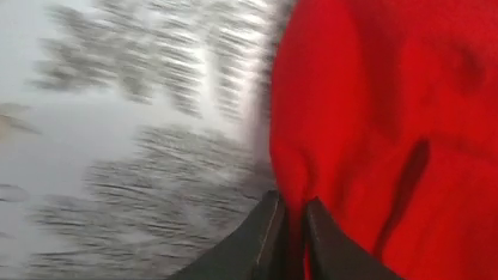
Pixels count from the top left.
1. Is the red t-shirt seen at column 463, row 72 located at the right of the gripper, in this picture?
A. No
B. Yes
B
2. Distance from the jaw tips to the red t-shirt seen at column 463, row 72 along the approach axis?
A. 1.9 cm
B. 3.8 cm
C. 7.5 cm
B
